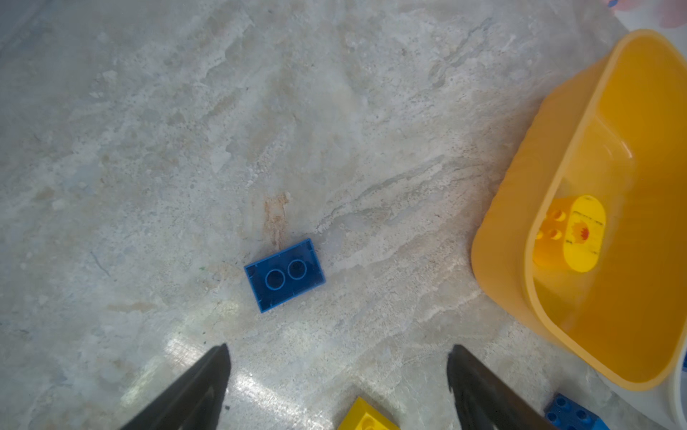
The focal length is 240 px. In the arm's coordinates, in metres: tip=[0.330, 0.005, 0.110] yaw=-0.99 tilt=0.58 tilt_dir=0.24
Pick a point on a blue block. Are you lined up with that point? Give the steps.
Blue block: pixel (287, 273)
Where the gripper would land: (308, 299)
Gap right in the image ≈ -0.017 m
Gap up in the image ≈ 0.022 m
Image right, in the arm's axes = (cos(yaw), sin(yaw)) = (cos(-0.99), sin(-0.99)) = (0.549, -0.836)
Image up, in the arm's axes = (-sin(yaw), cos(yaw)) = (0.836, 0.549)
Move = gap right × image right + gap up × image up = -0.017 × (0.549, -0.836) + 0.022 × (0.836, 0.549) = (0.009, 0.026) m
Target = tip + move = (0.330, 0.005) + (0.009, 0.026) = (0.339, 0.031) m
Distance to move = √(0.009² + 0.026²) = 0.028 m
Lined up (within 0.02 m)? 0.028 ≥ 0.02, so no
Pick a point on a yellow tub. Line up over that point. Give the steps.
Yellow tub: pixel (604, 145)
Where the gripper would land: (308, 299)
Gap right in the image ≈ 0.314 m
Gap up in the image ≈ 0.137 m
Image right, in the arm's axes = (cos(yaw), sin(yaw)) = (cos(-0.99), sin(-0.99)) = (0.549, -0.836)
Image up, in the arm's axes = (-sin(yaw), cos(yaw)) = (0.836, 0.549)
Move = gap right × image right + gap up × image up = 0.314 × (0.549, -0.836) + 0.137 × (0.836, 0.549) = (0.287, -0.187) m
Target = tip + move = (0.330, 0.005) + (0.287, -0.187) = (0.617, -0.182) m
Distance to move = √(0.287² + (-0.187)²) = 0.343 m
Lined up before moving (within 0.02 m)? 0.343 ≥ 0.02, so no
